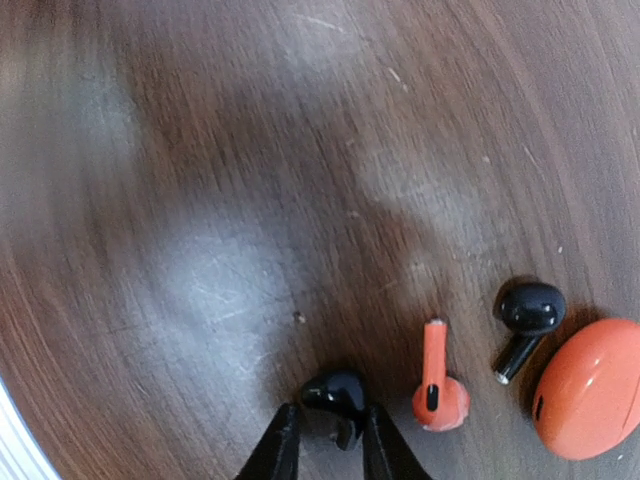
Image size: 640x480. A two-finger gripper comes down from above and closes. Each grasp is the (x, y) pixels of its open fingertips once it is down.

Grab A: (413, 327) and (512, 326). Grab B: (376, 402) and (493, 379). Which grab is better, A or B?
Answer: B

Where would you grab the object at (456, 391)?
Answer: [[389, 388], [485, 389]]

